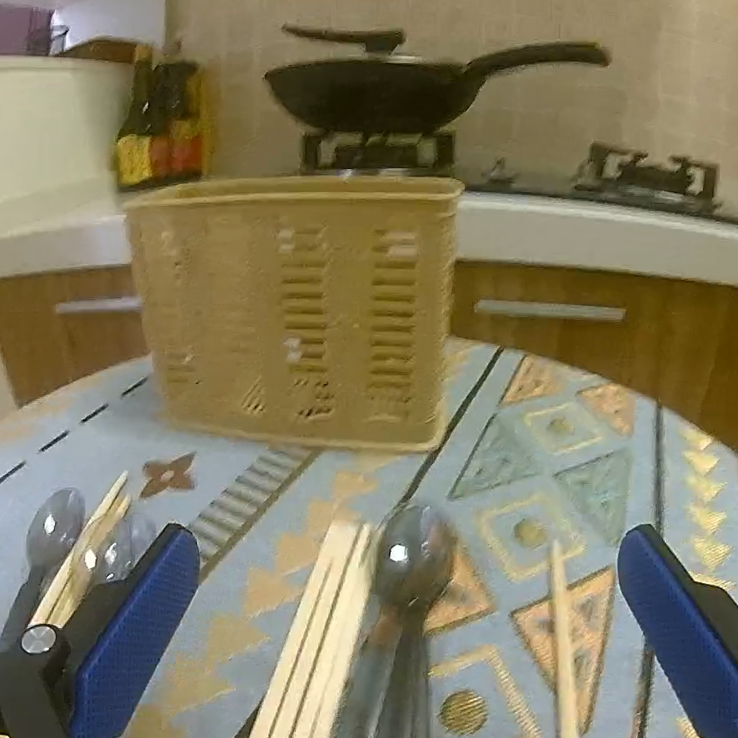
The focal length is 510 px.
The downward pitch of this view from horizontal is 28°.
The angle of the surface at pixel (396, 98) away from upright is 45°.
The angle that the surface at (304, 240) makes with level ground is 88°.
